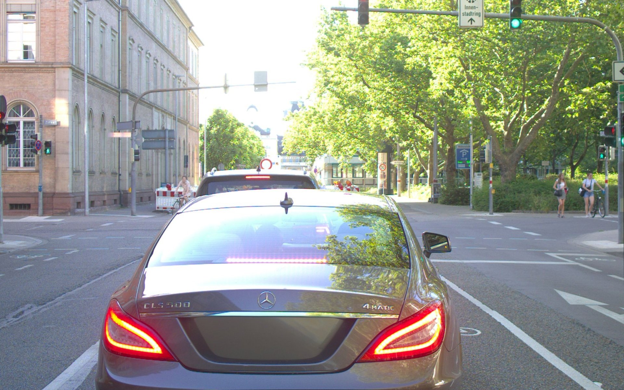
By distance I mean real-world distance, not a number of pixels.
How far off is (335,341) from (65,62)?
40.8 m

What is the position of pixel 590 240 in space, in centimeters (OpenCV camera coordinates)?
(713, 125, 2837)

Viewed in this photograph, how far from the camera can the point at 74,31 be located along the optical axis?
145ft

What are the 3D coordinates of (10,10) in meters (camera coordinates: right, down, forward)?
(-11.91, -7.13, 44.33)

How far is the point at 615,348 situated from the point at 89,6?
129 feet

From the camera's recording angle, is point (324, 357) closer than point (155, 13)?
Yes

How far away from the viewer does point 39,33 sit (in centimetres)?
5032

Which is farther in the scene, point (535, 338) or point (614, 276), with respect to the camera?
point (614, 276)

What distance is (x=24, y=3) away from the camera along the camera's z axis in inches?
1750

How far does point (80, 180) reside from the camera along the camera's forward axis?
44.4m

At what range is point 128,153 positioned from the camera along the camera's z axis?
5615 cm

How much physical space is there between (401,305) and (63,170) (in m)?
40.7

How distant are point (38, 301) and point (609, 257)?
1273 centimetres

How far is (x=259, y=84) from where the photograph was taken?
4788 cm

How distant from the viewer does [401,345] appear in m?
5.00

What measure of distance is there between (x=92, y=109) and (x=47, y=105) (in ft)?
9.71

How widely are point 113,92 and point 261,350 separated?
4810 centimetres

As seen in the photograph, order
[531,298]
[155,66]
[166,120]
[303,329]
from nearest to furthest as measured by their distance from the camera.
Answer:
[303,329]
[531,298]
[155,66]
[166,120]

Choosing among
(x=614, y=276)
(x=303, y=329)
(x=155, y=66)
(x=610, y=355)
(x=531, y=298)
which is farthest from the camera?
(x=155, y=66)

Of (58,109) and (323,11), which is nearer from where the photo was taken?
(58,109)

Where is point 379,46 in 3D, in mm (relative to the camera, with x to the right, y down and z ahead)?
(4546, -9390, 72978)

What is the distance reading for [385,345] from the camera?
4.95 m

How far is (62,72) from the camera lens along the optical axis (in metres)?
44.3
